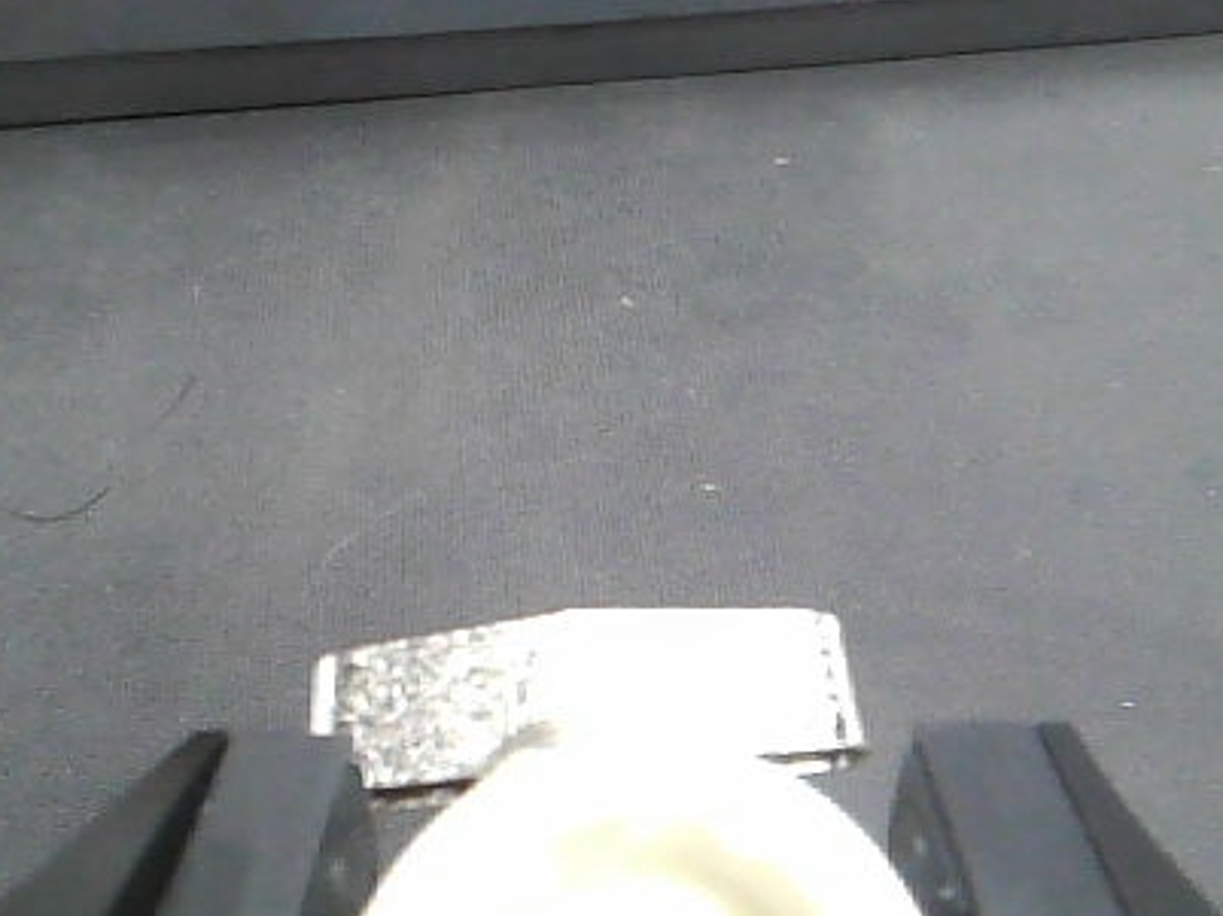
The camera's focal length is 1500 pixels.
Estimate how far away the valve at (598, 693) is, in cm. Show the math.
Real span ≈ 5.7 cm
Edge pixels: (310, 711), (851, 678)
Span in pixels = √((851 − 310)² + (711 − 678)²) = 542 px
Distance = focal length × real span ÷ span in pixels = 1500 × 5.7 ÷ 542 = 15.8 cm
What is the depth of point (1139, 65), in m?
0.82
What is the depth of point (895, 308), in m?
0.69
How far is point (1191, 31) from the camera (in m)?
0.83
